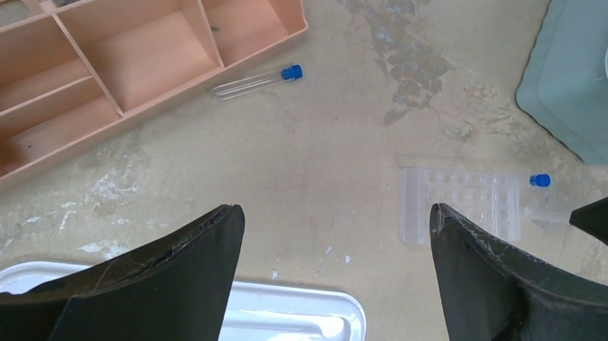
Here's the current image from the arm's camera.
lateral gap from the gripper to the peach organizer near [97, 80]: left 0.157 metres
the peach organizer along-axis offset from fingertips: 0.116 metres
